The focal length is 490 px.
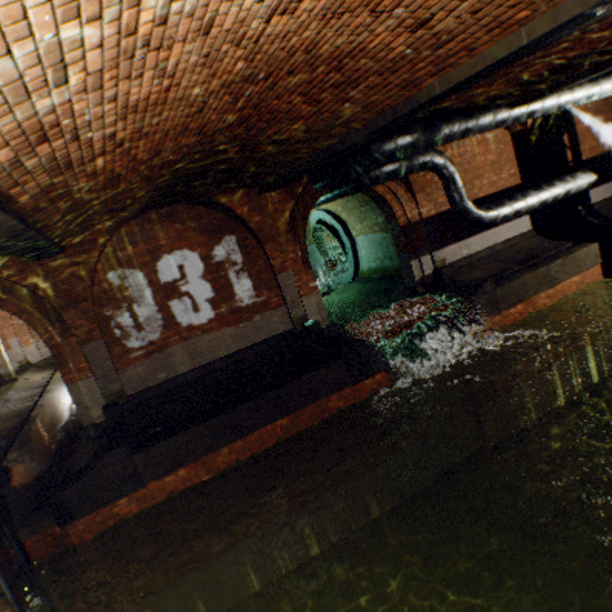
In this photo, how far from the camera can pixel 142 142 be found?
210 inches

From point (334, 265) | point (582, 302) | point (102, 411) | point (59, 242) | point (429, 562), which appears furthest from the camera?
point (334, 265)

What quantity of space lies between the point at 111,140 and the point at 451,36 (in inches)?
126

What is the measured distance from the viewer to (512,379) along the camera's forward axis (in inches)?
548

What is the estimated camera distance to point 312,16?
350 cm

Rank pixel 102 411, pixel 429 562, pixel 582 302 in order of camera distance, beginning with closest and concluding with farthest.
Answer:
pixel 429 562 < pixel 102 411 < pixel 582 302

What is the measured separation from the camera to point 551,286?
14.2 metres

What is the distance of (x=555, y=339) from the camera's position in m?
14.5

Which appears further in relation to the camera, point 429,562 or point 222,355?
point 222,355

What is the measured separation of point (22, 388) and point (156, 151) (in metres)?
21.2

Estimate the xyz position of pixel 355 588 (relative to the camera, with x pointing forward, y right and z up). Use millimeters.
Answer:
(11122, 1169, -6463)

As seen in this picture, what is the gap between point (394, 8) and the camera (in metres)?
3.67

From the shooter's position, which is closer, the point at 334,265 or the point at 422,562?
the point at 422,562

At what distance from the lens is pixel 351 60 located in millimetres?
4598

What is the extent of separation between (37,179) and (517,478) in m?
12.9

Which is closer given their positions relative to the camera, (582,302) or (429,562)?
(429,562)

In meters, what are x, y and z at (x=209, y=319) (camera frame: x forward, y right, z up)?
(12.99, -2.46, -0.35)

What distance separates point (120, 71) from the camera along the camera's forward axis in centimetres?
322

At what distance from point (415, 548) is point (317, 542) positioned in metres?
2.39

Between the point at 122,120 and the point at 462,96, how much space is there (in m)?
7.45

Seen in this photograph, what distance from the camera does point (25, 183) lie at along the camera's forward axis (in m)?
4.53

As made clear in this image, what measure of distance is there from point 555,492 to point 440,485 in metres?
2.89

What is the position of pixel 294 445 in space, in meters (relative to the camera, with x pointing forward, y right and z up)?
(11.57, -0.24, -3.28)
